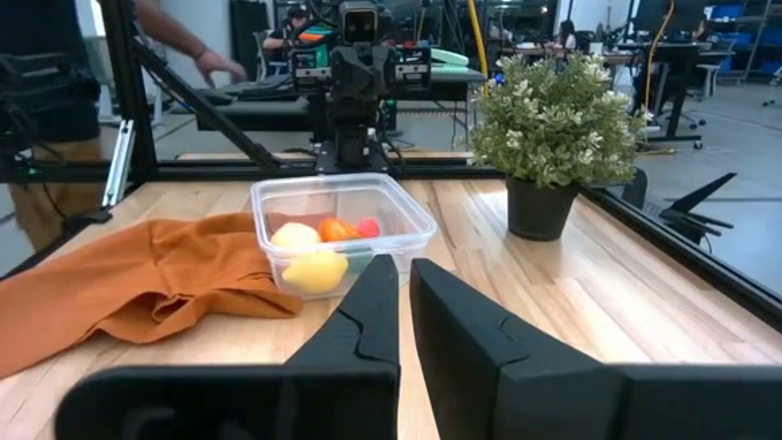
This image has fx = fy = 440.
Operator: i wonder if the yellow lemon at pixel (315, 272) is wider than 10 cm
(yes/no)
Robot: no
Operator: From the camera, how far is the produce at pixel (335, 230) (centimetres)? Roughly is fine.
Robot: 46
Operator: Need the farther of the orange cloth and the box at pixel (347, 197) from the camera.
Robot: box
